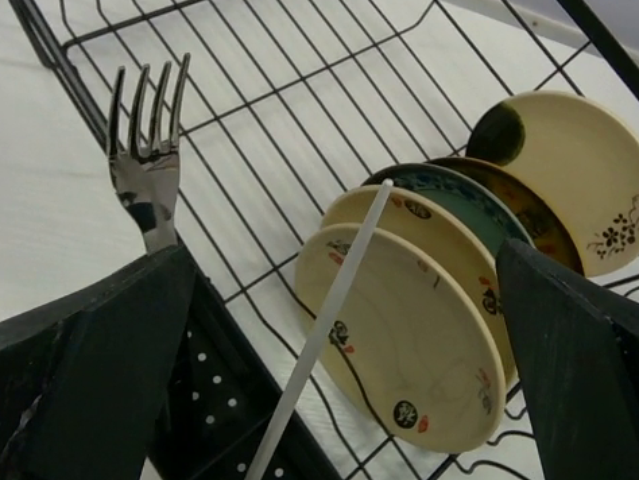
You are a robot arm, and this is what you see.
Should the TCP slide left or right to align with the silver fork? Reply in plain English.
My answer: left.
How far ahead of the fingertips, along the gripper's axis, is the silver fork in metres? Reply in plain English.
0.039 m from the fingertips.
